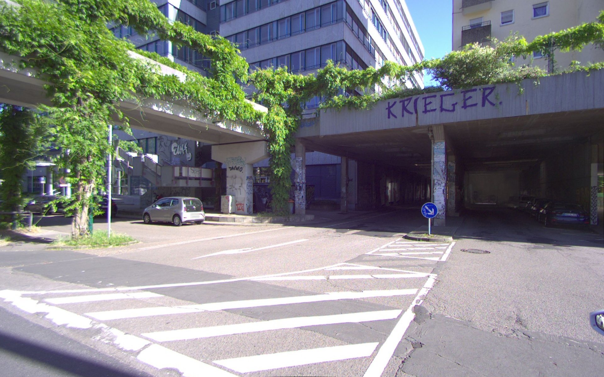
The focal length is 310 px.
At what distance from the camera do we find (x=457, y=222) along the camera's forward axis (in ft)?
57.9

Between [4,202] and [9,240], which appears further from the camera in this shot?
[4,202]

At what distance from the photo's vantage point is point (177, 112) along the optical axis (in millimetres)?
13210

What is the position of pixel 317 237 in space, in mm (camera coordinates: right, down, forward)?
(525, 1740, 12083)

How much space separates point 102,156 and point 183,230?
16.7 feet

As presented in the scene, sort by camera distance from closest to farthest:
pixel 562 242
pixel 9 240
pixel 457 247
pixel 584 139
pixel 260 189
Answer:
pixel 457 247
pixel 9 240
pixel 562 242
pixel 584 139
pixel 260 189

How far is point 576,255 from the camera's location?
8653mm

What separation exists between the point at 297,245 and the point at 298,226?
638 centimetres

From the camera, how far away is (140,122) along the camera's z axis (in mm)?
15521

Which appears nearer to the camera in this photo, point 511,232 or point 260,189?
point 511,232

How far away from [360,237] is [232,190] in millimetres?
10073

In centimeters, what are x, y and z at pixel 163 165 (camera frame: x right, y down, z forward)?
(-1004, -177, 2206)

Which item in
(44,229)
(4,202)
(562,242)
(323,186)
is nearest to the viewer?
(562,242)

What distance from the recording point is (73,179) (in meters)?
9.23

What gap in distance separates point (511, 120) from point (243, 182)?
14.5 metres

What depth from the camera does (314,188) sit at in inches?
1215

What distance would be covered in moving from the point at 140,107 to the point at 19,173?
5462 millimetres

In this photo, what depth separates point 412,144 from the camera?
71.9 ft

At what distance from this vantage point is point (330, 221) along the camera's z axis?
19.1m

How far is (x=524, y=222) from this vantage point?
1885 cm

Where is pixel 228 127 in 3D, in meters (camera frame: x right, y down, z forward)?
(-3.89, -3.15, 15.91)

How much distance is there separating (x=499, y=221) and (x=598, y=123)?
6.72 meters
